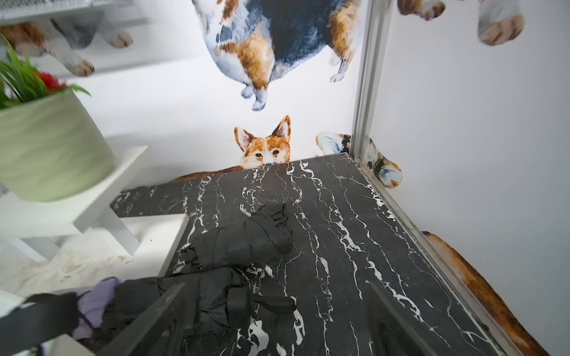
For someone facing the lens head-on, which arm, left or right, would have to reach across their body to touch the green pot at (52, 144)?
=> left
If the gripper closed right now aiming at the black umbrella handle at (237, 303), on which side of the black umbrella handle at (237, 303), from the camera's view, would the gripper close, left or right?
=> right
